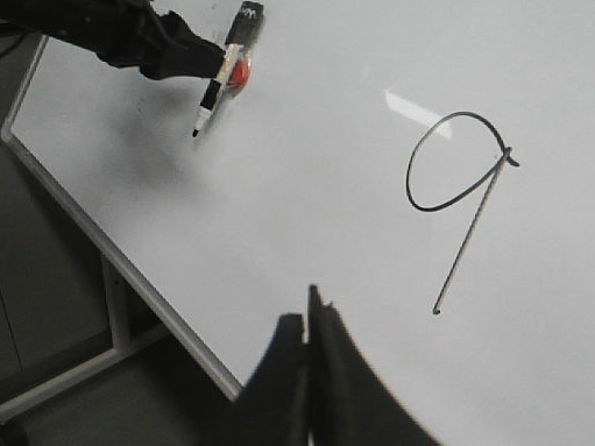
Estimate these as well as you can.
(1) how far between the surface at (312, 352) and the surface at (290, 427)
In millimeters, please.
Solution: 21 millimetres
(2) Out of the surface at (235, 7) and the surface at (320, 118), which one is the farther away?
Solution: the surface at (235, 7)
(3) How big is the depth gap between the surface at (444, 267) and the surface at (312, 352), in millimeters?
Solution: 317 millimetres
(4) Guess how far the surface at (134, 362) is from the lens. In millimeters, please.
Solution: 1394 millimetres
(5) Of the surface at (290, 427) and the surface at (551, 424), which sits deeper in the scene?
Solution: the surface at (551, 424)
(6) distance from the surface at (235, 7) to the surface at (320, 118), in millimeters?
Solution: 168 millimetres
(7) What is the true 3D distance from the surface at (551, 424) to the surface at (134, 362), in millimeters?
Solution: 1188 millimetres
